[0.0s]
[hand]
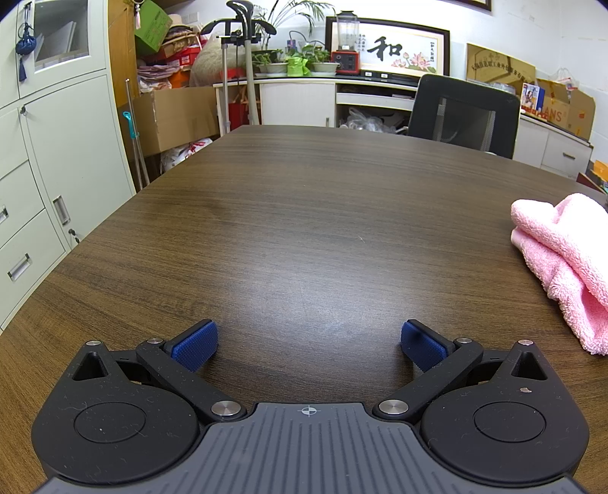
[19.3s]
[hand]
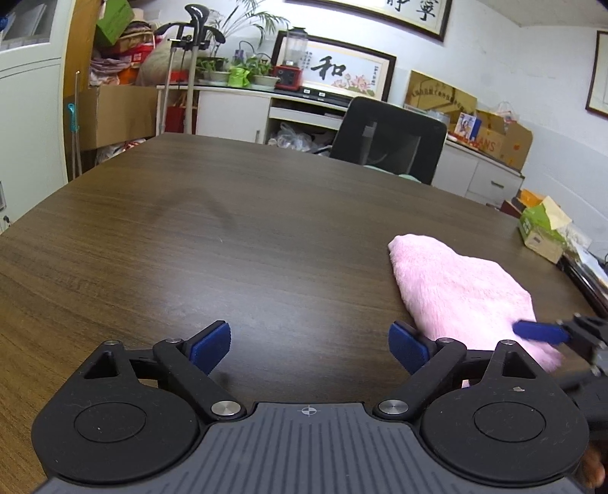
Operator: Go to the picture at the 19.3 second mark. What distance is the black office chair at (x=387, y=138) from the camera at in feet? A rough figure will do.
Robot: ~4 feet
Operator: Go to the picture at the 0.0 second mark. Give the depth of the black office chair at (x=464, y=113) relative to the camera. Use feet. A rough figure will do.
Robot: ~3 feet
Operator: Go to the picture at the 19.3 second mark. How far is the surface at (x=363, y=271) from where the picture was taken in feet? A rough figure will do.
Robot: ~1 foot
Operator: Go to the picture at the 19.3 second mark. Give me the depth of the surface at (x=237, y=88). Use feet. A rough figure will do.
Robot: ~4 feet
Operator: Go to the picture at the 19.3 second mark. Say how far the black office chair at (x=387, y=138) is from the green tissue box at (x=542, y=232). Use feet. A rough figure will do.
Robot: ~3 feet
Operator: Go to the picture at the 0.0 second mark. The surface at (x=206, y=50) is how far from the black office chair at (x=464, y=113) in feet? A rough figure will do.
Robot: ~5 feet
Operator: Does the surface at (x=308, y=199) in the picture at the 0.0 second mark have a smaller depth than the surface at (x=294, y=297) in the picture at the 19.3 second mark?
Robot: no
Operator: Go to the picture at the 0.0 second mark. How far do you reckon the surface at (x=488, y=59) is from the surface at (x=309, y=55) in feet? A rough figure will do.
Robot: ~4 feet
